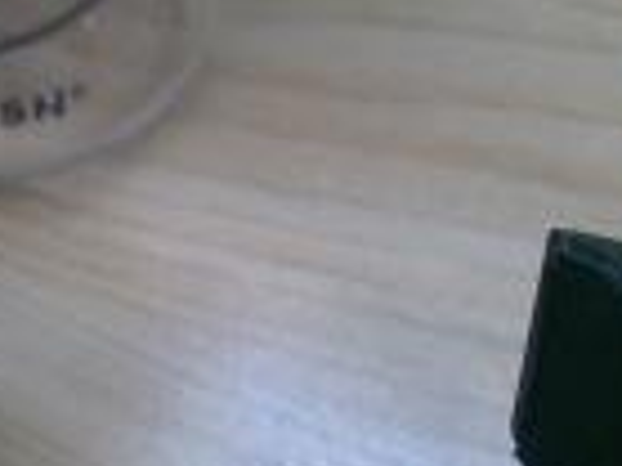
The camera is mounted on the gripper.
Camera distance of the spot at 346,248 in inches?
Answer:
About 5.7 inches.
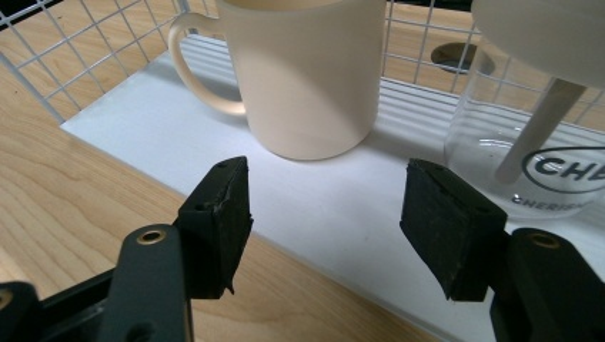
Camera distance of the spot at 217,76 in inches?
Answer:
About 10.3 inches.
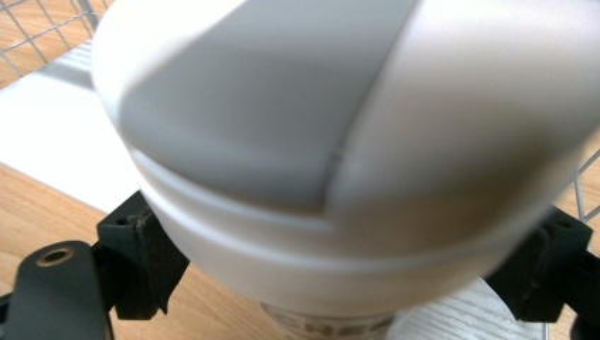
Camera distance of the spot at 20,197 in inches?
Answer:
About 7.8 inches.
